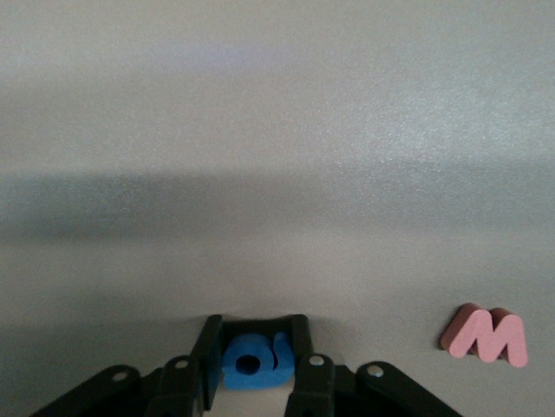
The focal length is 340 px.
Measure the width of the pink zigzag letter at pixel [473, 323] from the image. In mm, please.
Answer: Approximately 22 mm.
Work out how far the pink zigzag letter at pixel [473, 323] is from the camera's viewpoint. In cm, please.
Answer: About 14.7 cm from the camera.
